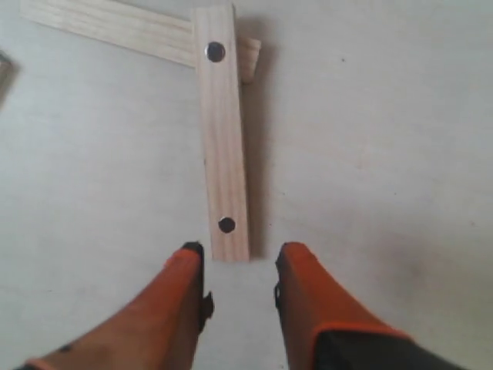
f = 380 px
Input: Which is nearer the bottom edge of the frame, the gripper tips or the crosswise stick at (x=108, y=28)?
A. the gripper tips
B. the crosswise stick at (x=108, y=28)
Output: A
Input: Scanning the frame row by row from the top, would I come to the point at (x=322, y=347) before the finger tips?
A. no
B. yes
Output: A
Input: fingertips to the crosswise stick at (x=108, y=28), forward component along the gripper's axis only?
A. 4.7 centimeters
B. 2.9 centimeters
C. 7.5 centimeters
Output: C
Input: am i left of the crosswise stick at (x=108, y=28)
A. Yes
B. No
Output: B
